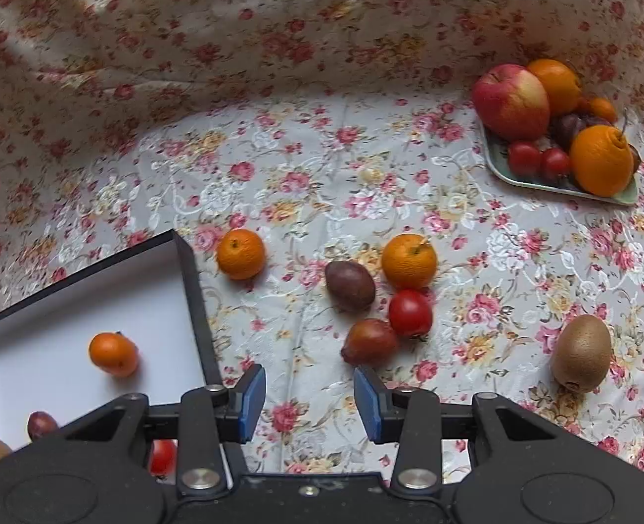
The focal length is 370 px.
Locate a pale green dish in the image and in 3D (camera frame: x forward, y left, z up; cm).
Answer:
(549, 186), at (30.5, -22.0, 7.5)

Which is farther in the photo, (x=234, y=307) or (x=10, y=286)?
(x=10, y=286)

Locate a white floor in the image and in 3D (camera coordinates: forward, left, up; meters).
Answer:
[54, 319], at (0.308, 0.278, -0.056)

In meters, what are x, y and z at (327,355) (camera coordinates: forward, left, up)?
(0.273, -0.004, -0.070)

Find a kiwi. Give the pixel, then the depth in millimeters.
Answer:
[581, 352], 210 millimeters

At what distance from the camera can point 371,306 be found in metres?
0.283

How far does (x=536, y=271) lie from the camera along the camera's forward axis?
0.277 meters

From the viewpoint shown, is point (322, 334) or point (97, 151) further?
point (97, 151)

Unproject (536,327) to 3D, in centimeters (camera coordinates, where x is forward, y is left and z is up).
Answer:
(25.9, -17.4, -5.0)

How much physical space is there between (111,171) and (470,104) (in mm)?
422

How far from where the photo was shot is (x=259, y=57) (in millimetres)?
360

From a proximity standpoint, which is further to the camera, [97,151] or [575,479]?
[97,151]

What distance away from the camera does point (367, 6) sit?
298mm

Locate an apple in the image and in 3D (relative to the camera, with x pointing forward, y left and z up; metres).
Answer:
[510, 102], at (0.275, -0.167, 0.143)

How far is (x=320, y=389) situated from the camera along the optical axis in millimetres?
263

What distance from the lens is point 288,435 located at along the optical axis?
0.251 meters

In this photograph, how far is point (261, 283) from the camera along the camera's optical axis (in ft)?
0.994

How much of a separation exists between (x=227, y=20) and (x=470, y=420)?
0.403 meters

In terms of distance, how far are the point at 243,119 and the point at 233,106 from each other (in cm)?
3.1

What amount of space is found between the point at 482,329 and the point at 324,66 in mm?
308

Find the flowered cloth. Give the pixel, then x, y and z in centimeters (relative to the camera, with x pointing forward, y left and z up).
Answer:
(301, 166), at (34.5, 1.9, 9.2)

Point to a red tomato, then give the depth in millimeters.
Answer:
(163,456), 224 millimeters

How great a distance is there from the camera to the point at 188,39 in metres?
0.334
